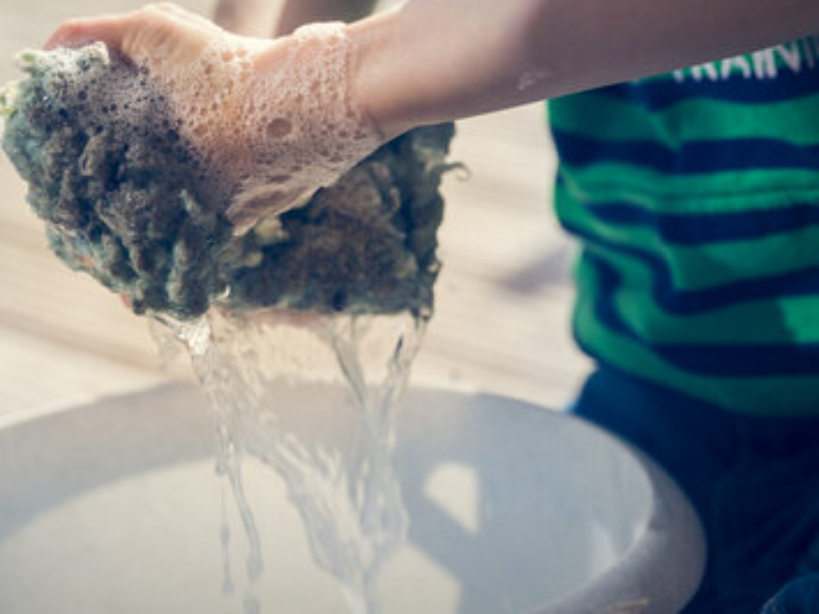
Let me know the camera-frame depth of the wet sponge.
76.0 cm
